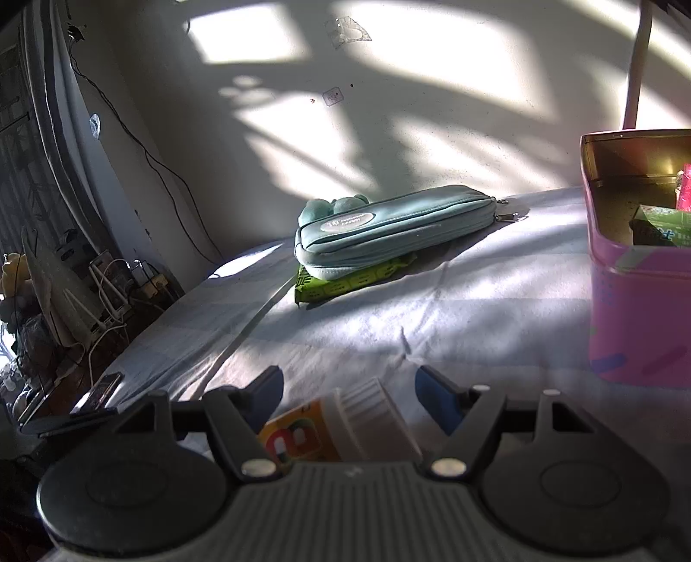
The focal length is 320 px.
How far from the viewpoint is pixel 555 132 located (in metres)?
0.30

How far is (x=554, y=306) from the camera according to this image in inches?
7.00

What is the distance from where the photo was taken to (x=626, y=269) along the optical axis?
8.7 centimetres

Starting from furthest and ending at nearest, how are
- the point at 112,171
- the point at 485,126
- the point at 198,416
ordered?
the point at 112,171, the point at 485,126, the point at 198,416

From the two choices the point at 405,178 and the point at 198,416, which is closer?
the point at 198,416

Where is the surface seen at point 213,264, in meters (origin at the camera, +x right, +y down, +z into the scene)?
(-0.397, -0.094, 0.845)

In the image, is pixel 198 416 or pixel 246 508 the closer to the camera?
pixel 246 508

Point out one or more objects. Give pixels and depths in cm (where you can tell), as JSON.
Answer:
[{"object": "bottle", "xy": [345, 424]}, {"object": "phone", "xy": [101, 391], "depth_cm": 40.4}, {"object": "pink tin", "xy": [638, 311]}]

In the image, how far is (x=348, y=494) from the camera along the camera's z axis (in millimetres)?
48

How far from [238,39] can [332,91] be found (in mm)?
229

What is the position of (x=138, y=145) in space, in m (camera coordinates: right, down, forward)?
(-0.588, -0.416, 0.661)

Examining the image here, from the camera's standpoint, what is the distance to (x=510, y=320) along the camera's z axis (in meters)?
0.19

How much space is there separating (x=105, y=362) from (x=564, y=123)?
100.6cm

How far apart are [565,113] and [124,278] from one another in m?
1.06

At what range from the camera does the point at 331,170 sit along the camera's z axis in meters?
0.52

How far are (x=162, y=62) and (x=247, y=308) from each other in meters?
0.65

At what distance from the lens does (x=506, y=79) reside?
29.4 centimetres

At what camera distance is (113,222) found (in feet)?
2.68
